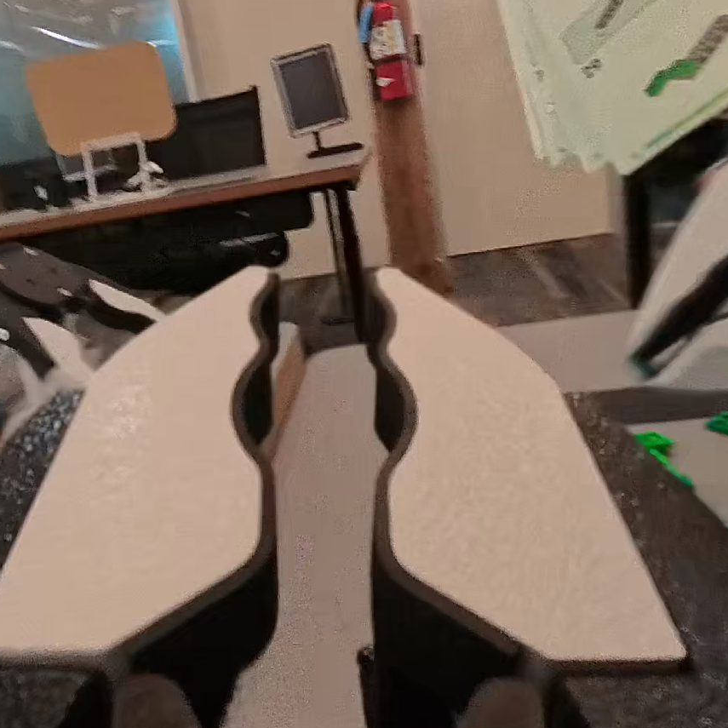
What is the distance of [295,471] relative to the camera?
0.38 metres

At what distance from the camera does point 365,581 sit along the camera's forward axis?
0.29 m

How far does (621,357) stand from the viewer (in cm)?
46.5

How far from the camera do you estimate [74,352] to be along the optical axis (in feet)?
1.24

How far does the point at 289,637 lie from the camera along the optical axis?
0.26 m
